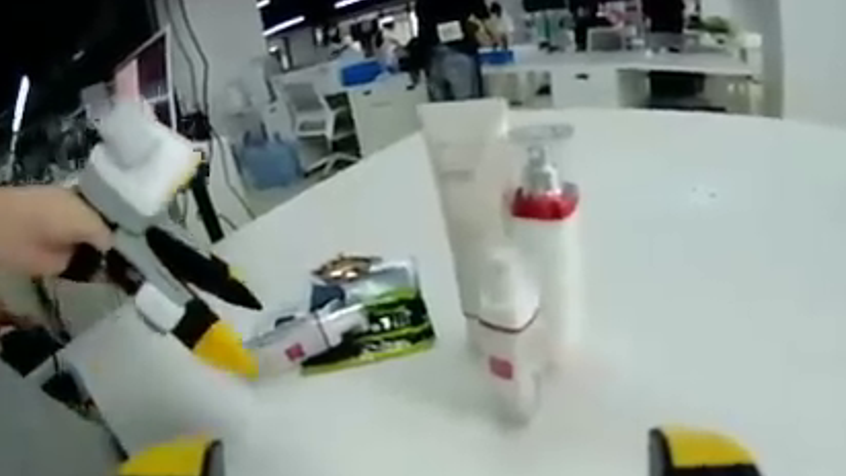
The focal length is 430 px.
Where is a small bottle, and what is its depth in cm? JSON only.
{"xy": [510, 296], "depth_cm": 21.6}
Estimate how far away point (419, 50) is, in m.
2.421
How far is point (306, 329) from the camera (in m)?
0.341
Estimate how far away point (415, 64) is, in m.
2.569
